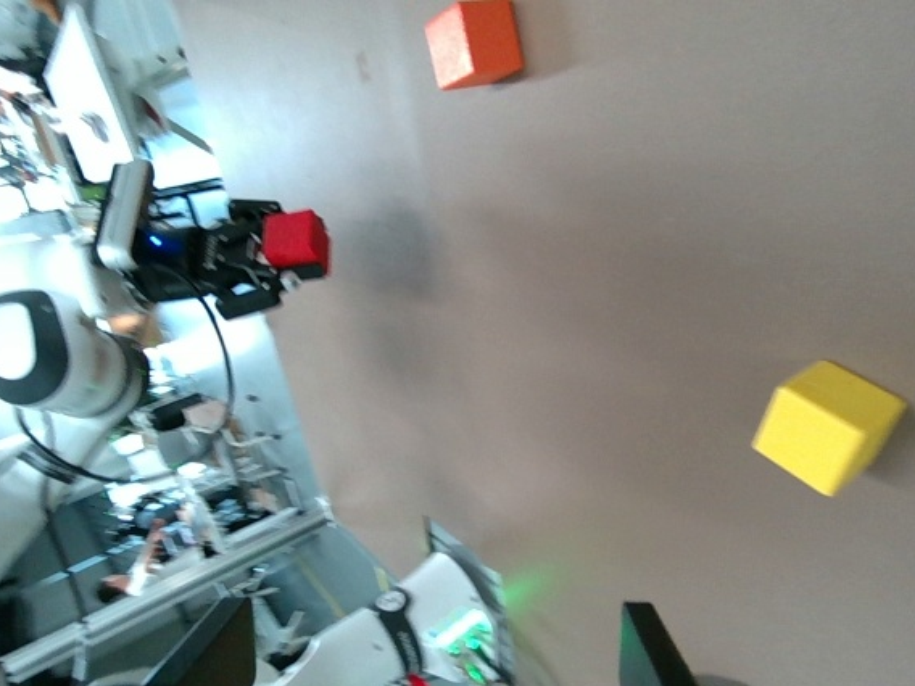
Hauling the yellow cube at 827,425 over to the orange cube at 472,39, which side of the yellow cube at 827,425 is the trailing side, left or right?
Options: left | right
right
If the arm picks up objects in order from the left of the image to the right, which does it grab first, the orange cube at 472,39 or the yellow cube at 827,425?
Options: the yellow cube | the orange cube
the orange cube
